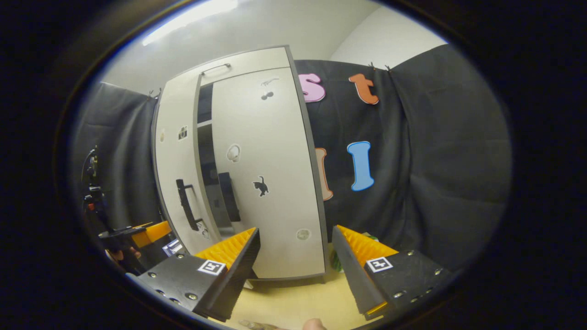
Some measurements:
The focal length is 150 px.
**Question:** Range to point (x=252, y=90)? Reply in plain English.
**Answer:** Point (x=252, y=90) is at a depth of 0.36 m.

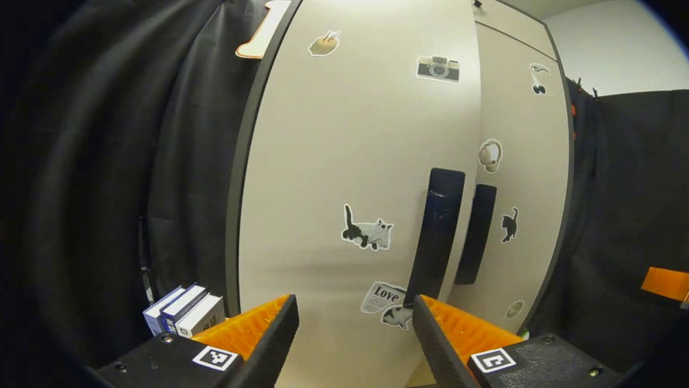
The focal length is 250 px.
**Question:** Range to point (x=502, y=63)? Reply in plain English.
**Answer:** Point (x=502, y=63) is at a depth of 0.27 m.

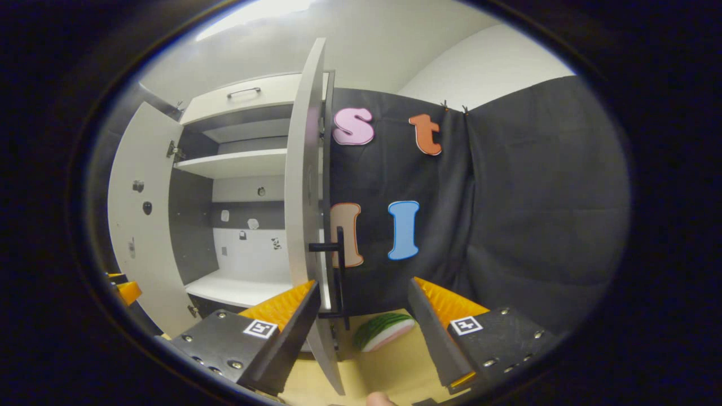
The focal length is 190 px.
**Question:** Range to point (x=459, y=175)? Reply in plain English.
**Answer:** Point (x=459, y=175) is at a depth of 0.79 m.

